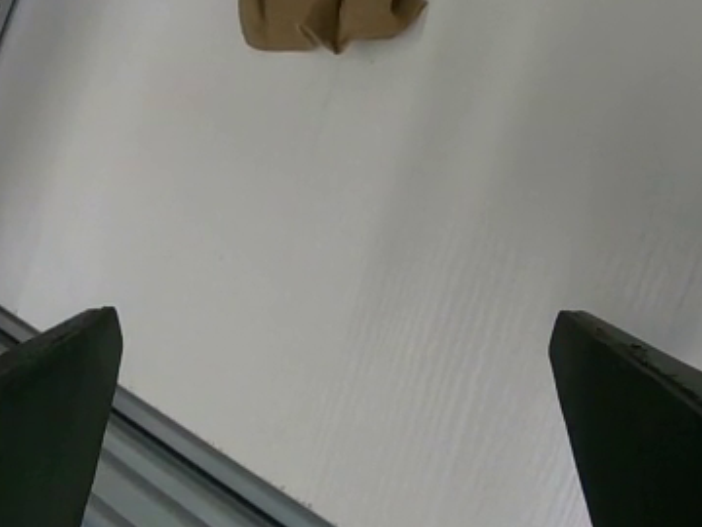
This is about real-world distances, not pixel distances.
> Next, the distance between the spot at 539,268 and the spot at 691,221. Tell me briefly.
Roughly 0.070 m in a straight line.
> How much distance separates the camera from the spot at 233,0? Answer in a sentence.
It's roughly 0.465 m from the lens.
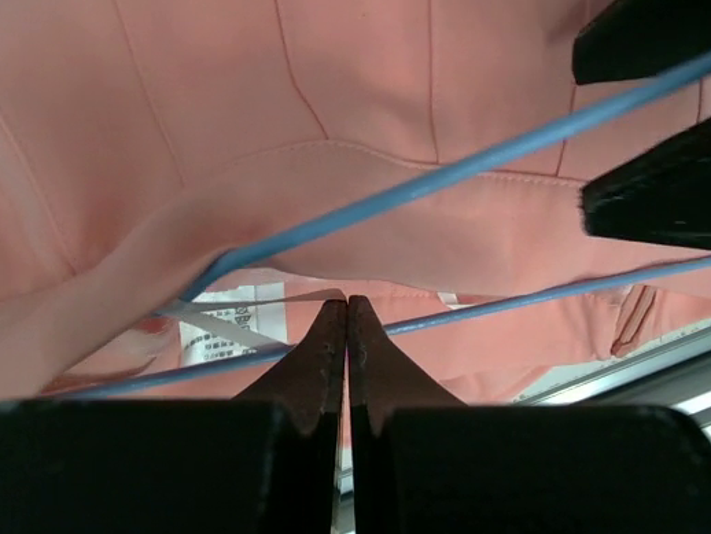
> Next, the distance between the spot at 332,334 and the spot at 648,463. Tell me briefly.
Roughly 0.084 m in a straight line.
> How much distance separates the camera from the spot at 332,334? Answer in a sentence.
It's roughly 0.113 m from the lens.
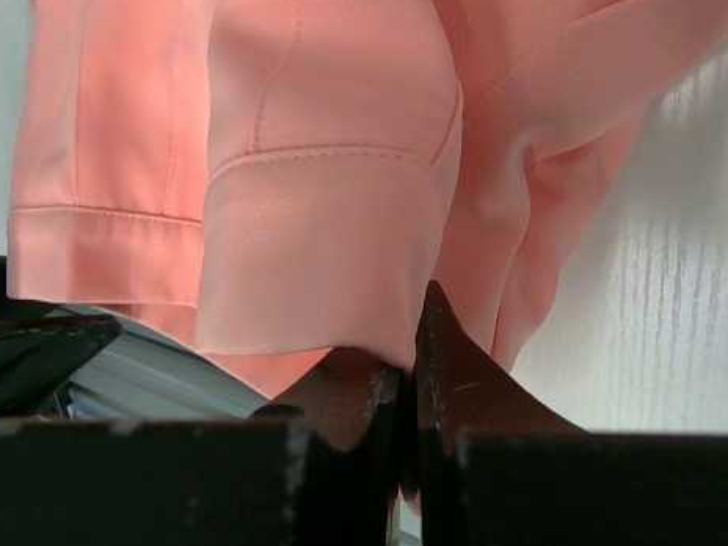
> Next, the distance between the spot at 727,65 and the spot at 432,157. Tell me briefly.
Roughly 0.094 m in a straight line.
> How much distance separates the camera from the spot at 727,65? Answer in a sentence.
It's roughly 0.163 m from the lens.
